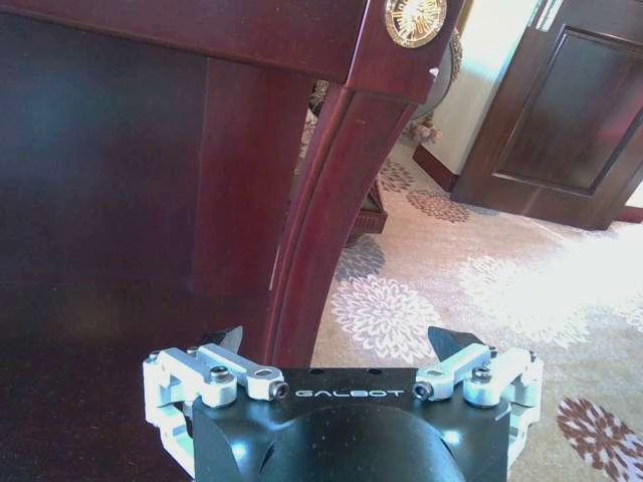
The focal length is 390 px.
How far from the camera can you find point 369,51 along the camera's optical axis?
0.909 ft

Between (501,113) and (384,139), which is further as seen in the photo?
(501,113)

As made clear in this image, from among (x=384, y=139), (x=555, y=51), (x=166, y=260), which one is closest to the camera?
(x=384, y=139)

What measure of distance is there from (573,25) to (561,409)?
1.404m

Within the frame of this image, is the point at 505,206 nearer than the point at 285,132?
No

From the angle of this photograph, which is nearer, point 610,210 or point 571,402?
point 571,402

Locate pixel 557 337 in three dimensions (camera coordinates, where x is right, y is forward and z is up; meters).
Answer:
(0.726, 1.183, -0.285)

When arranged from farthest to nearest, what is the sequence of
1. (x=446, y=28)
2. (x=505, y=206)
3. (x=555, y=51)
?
(x=505, y=206), (x=555, y=51), (x=446, y=28)

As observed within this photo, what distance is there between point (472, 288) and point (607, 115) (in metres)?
1.083

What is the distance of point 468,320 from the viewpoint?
1157 millimetres

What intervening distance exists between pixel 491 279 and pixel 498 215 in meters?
0.616

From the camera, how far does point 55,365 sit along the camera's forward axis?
66.0cm

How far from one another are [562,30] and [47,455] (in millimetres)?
1985

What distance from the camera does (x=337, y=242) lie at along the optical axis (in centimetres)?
44.4

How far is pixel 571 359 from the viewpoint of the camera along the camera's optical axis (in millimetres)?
1111

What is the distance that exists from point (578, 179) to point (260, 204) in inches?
67.70

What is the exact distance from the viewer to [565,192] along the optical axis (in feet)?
6.129

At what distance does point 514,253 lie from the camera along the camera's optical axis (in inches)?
62.16

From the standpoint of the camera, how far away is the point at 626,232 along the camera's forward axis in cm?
207.0

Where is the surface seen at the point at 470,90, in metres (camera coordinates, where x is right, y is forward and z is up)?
(0.726, 1.851, 0.726)

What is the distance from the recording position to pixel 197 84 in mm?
636

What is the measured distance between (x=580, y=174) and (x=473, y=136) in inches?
21.69

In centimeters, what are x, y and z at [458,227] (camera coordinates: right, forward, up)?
(59.8, 166.4, 7.0)
